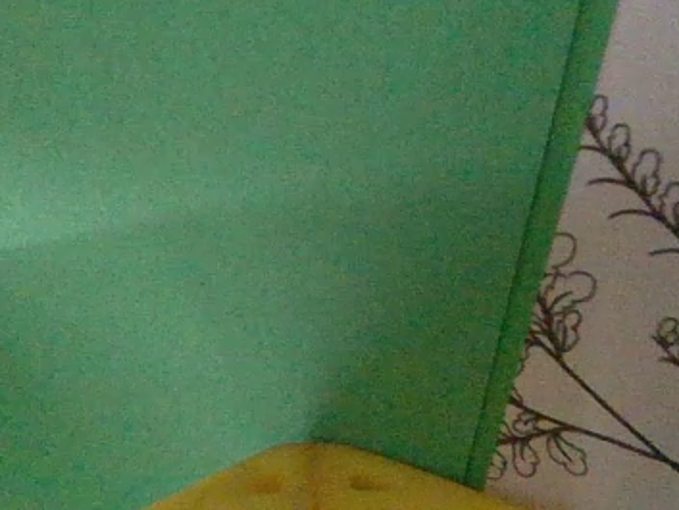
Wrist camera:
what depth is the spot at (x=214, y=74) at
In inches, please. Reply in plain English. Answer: The spot at (x=214, y=74) sits 3.2 in from the camera.
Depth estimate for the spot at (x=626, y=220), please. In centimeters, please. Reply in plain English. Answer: The spot at (x=626, y=220) has a depth from the camera of 6.2 cm.
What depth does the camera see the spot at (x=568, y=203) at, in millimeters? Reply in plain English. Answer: Seen from the camera, the spot at (x=568, y=203) lies at a depth of 64 mm.
